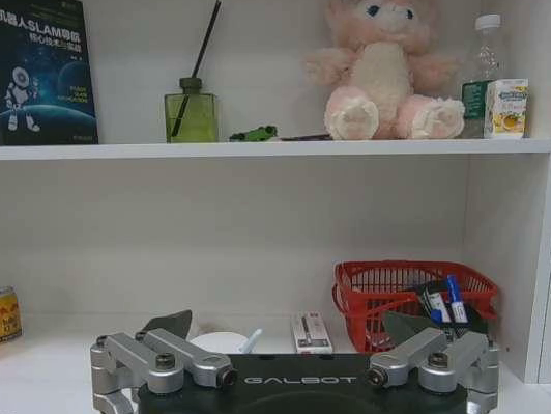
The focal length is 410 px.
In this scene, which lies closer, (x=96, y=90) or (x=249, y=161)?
(x=249, y=161)

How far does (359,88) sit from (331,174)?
0.626 feet

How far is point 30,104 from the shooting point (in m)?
0.64

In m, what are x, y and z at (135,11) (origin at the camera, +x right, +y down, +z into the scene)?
(-0.255, -0.353, 0.745)

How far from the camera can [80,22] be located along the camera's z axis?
0.73m

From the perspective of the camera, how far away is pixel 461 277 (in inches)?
29.94

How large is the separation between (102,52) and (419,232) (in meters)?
0.69

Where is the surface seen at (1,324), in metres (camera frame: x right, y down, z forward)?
(-0.485, 0.207, 0.696)

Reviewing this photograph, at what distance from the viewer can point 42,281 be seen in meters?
0.83

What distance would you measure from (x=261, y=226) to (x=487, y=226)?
40.1cm

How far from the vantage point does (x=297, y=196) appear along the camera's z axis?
78.7cm

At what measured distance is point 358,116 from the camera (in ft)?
1.82

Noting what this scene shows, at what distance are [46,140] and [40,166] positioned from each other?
9.5cm

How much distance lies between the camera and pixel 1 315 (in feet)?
2.28

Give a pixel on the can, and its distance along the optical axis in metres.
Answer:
[2,313], 0.695 metres

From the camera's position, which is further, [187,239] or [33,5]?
[187,239]

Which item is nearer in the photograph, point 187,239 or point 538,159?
point 538,159

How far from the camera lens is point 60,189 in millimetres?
804
